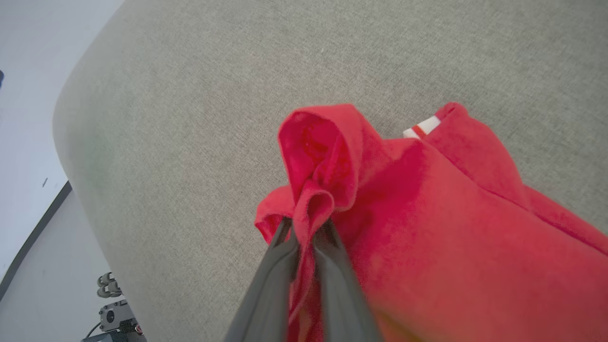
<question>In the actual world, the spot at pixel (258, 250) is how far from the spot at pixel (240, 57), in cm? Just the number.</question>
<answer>17.1</answer>
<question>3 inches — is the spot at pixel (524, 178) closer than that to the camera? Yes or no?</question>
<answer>no</answer>
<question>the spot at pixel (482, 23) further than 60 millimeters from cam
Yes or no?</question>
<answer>yes</answer>
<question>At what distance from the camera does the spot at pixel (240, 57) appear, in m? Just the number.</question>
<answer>0.212</answer>
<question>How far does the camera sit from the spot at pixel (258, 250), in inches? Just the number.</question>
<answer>6.3</answer>
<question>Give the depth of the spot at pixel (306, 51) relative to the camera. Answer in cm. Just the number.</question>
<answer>18.4</answer>
